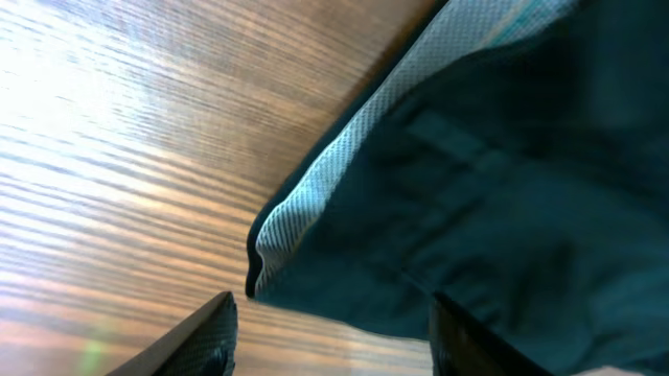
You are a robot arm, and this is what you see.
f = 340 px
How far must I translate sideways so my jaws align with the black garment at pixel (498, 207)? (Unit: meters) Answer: right: 0.070 m
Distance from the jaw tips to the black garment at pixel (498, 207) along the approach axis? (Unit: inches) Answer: about 2.2 in
